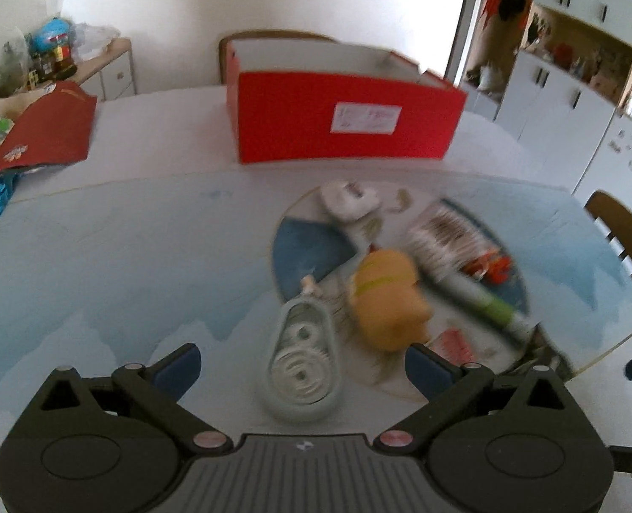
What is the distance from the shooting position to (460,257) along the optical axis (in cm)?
23.2

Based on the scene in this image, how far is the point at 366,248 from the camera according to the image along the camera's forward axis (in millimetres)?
269

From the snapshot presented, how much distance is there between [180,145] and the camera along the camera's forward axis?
356 millimetres

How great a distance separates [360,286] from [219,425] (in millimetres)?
120

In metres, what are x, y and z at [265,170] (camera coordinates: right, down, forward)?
(-0.054, -0.093, 0.331)

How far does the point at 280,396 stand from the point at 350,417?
4.5 centimetres

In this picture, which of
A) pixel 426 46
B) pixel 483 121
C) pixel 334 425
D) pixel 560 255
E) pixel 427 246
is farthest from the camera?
pixel 426 46

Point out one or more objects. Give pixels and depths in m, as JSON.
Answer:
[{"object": "pale green correction-tape dispenser", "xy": [303, 369], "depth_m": 0.176}, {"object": "yellow plush toy", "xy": [385, 302], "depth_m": 0.179}, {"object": "red open box", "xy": [345, 115], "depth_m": 0.318}]

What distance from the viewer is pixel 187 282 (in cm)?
22.3

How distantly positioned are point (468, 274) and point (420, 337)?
10.9 centimetres

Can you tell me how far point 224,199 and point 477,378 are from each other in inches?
10.37

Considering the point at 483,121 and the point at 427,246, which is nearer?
the point at 427,246

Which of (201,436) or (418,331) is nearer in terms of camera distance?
(201,436)

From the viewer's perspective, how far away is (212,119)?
0.41 metres

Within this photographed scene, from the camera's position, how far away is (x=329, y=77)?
0.28m

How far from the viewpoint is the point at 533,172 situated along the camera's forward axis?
460 millimetres

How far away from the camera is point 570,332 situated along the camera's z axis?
0.23 metres

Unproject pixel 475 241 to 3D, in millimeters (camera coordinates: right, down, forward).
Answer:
(137, -14, 248)
